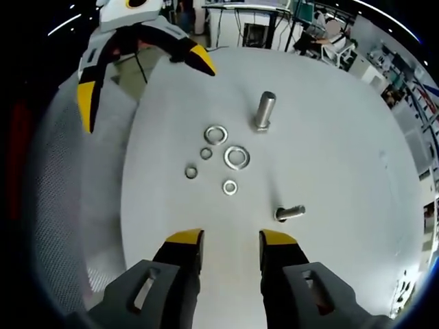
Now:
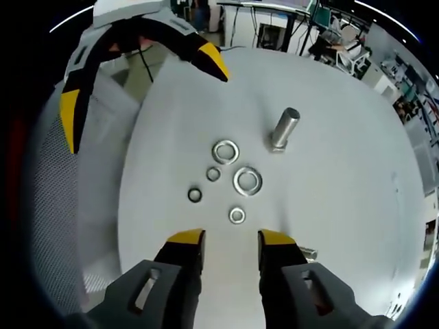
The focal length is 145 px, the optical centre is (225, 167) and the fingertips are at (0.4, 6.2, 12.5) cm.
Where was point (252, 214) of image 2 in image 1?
[243, 185]
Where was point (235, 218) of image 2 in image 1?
[228, 189]
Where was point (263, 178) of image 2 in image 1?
[250, 154]
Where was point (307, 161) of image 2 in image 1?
[290, 138]
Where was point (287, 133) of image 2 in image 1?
[267, 114]
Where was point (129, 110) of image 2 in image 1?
[128, 108]
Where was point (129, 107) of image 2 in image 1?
[128, 105]
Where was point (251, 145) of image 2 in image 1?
[237, 127]
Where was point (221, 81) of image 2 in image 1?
[209, 76]
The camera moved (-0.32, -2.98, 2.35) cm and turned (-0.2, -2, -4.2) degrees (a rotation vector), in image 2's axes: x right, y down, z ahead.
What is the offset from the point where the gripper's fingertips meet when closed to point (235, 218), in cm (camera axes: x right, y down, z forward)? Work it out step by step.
Match in image 1: (228, 189)
Lens distortion: small
With the camera's turn undone = (228, 189) rotated by (0.2, 2, 4.2) degrees = (231, 189)
Shift in y = 189 - 218 = -29 px
Pixels from centre = 189 - 167 = 22 px
Depth = (focal length · move down - pixels from centre · move ahead) / shift = (145 · (-2.98) - 22 · 2.35) / (-29) = (-432.1 - 51.7) / (-29) = -483.8 / (-29) = 16.7 cm
Right of the camera ≈ 1.2 cm
Down from the camera ≈ 6.1 cm
Offset = (right, down, depth) - fingertips = (1.2, 6.1, 16.7) - (0.4, 6.2, 12.5) = (0.8, -0.1, 4.2) cm
Between the fingers? no
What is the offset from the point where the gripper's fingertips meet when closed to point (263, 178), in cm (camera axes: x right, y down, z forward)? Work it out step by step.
Match in image 1: (250, 154)
Lens distortion: small
With the camera's turn undone = (250, 154) rotated by (0.2, 2, 4.2) degrees = (256, 155)
Shift in y = 155 - 178 = -23 px
Pixels from centre = 155 - 167 = -12 px
Depth = (focal length · move down - pixels from centre · move ahead) / shift = (145 · (-2.98) - (-12) · 2.35) / (-23) = (-432.1 - (-28.2)) / (-23) = -403.9 / (-23) = 17.6 cm
Right of the camera ≈ 4.8 cm
Down from the camera ≈ 1.4 cm
Offset = (right, down, depth) - fingertips = (4.8, 1.4, 17.6) - (0.4, 6.2, 12.5) = (4.4, -4.8, 5.1) cm
Between the fingers? no
